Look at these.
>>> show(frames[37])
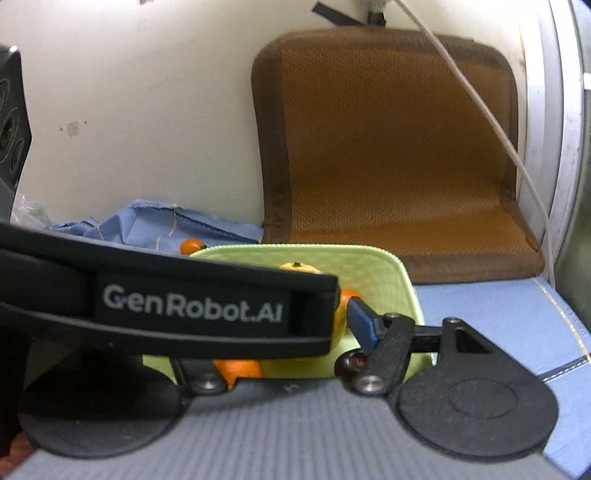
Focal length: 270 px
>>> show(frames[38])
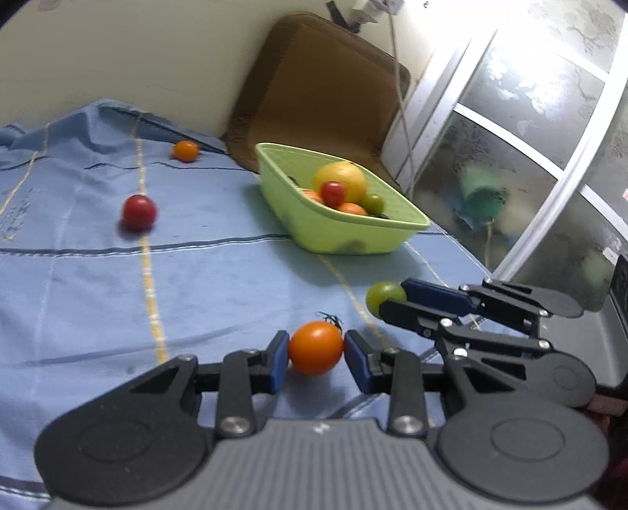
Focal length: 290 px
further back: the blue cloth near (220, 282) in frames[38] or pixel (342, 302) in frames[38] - pixel (342, 302) in frames[38]
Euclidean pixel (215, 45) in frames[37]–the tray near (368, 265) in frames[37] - 31.3 cm
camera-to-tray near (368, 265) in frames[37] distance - 19.5 cm
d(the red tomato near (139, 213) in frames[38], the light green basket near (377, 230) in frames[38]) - 20.4 cm
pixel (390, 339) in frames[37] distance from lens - 7.8 cm
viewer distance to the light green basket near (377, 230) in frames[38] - 26.3 cm
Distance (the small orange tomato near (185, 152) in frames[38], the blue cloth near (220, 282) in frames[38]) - 23.5 cm
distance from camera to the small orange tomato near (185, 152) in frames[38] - 32.8 cm
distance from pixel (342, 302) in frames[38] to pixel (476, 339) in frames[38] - 11.7 cm
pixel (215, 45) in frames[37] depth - 27.6 cm
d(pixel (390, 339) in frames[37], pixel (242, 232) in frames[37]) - 30.8 cm
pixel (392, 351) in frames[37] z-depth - 7.1 cm
